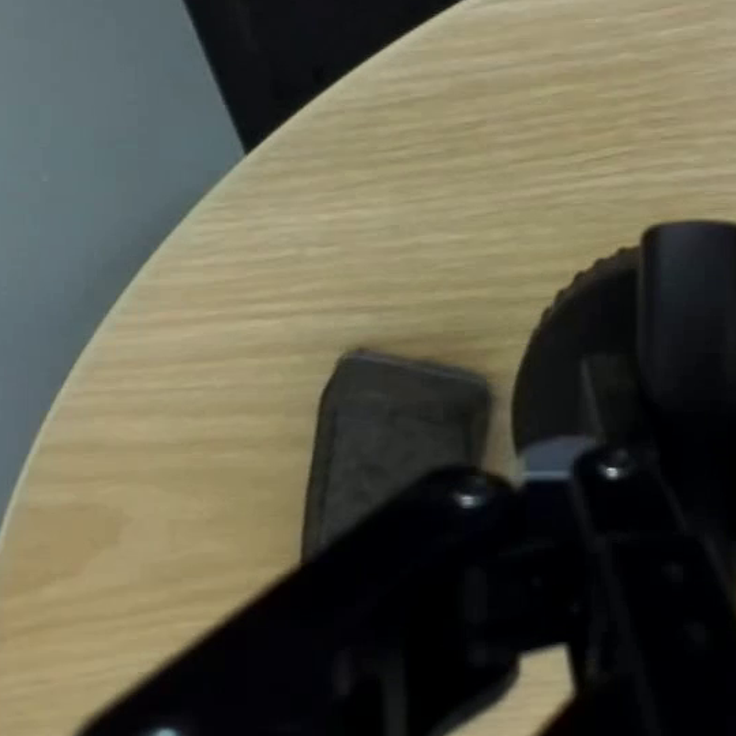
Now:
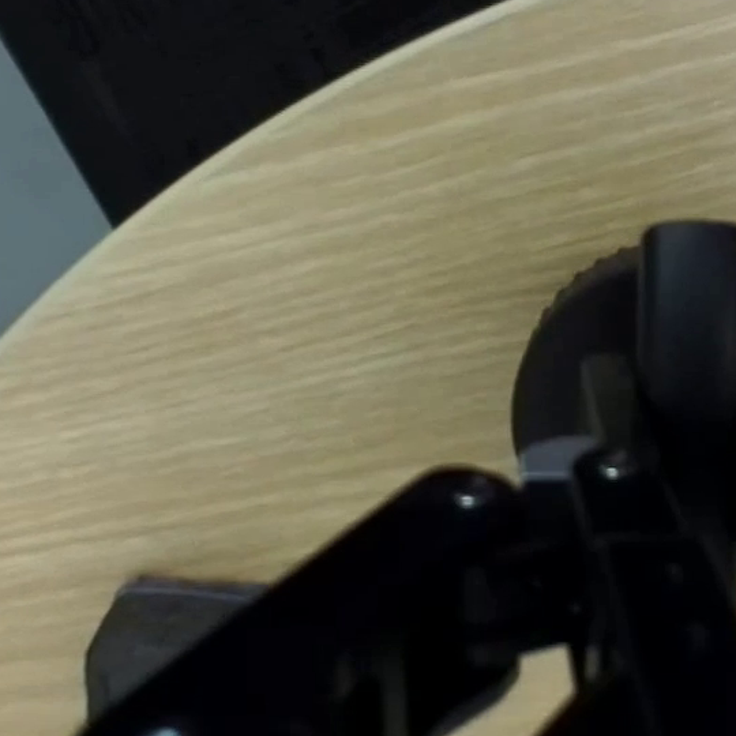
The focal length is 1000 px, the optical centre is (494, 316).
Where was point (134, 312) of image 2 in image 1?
[394, 117]
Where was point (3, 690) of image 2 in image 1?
[224, 438]
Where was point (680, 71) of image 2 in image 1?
out of view
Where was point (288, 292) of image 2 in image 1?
[527, 112]
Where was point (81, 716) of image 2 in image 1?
[286, 469]
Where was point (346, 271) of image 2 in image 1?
[580, 99]
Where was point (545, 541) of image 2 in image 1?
on the gripper
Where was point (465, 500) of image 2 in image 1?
on the gripper
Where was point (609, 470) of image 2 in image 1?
on the gripper
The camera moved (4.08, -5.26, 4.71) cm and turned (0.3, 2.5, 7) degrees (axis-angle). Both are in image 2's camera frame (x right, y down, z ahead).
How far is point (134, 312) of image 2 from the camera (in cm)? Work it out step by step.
Same point in image 1: (394, 117)
Lens distortion: small
Without the rotation = (394, 117) rotated by (-0.3, -2.5, -7) degrees = (327, 138)
Shift in x = 327 - 134 = 193 px
Pixels from centre = 327 - 494 = -167 px
Depth = (focal length · move right - pixels from centre · move ahead) / shift = (1000 · 4.08 - (-167) · 4.71) / 193 = (4080 - (-786.57)) / 193 = 4866.57 / 193 = 25.2 cm
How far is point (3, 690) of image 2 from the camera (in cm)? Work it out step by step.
Same point in image 1: (224, 438)
Lens distortion: small
Without the rotation = (224, 438) rotated by (-0.3, -2.5, -7) degrees = (194, 480)
Shift in y = 480 - 690 = -210 px
Pixels from centre = 480 - 316 = 164 px
Depth = (focal length · move down - pixels from centre · move ahead) / shift = (1000 · (-5.26) - 164 · 4.71) / (-210) = (-5260 - 772.44) / (-210) = -6032.44 / (-210) = 28.7 cm
